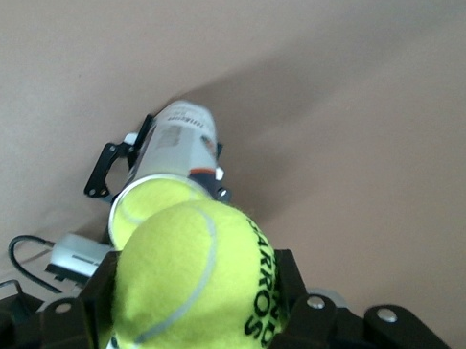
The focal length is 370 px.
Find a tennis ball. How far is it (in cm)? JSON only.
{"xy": [197, 296], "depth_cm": 11.4}
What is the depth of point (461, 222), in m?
0.50
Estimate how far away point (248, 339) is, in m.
0.12
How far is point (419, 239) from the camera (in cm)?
50.3
